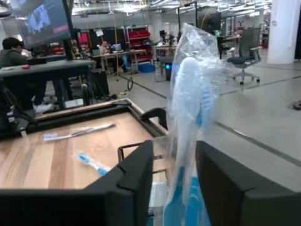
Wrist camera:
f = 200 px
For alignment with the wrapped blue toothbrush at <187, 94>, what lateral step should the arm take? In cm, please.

0.6cm right.

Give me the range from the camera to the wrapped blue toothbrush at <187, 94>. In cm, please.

Roughly 10.2cm.

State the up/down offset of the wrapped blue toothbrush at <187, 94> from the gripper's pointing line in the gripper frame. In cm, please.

2.9cm up.

